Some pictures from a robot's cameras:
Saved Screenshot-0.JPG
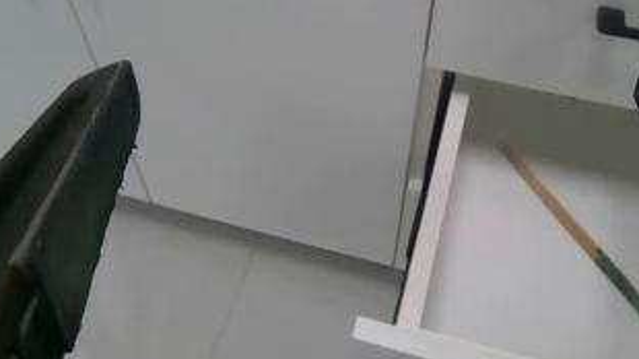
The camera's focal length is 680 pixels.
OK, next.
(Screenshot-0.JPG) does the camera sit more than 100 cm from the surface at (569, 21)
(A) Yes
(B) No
B
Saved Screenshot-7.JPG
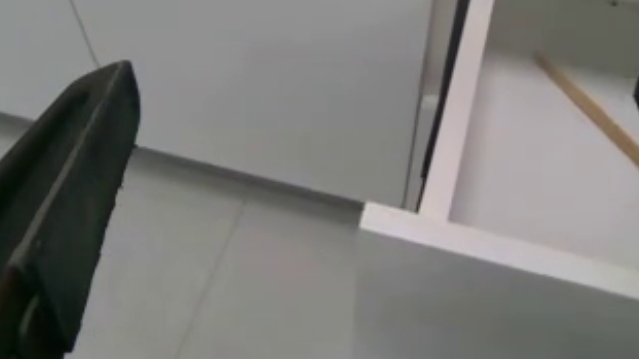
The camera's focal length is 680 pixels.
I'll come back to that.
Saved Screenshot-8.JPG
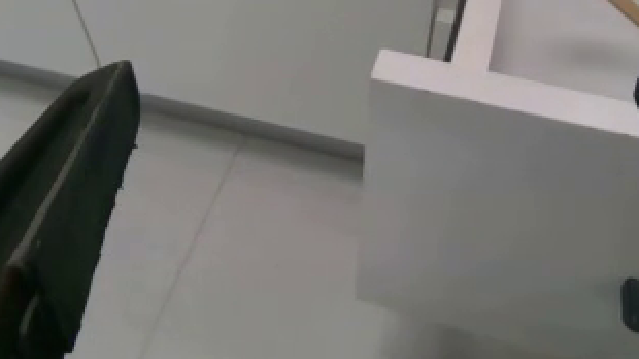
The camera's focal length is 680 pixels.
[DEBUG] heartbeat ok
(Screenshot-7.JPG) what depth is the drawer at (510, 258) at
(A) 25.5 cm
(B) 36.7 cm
B
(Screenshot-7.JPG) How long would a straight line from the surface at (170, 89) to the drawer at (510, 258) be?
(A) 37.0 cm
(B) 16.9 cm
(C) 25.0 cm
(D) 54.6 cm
D
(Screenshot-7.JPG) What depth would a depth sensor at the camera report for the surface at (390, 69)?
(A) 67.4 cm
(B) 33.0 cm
A
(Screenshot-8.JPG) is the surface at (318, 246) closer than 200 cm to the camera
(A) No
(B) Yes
B
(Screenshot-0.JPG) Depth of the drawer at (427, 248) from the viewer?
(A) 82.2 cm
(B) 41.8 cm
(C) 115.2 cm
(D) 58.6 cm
D
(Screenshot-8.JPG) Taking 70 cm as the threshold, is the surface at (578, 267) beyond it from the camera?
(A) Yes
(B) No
B
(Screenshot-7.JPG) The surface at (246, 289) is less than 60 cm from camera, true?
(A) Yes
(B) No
B
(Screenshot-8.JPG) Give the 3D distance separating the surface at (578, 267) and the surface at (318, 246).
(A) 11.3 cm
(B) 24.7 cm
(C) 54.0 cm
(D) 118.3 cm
C
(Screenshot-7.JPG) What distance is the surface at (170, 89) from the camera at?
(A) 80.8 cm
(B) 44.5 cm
A
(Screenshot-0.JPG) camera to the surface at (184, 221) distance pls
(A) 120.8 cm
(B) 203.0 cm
A
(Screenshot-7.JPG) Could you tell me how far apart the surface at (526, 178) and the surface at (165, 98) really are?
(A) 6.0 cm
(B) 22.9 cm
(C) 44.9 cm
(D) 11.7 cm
C
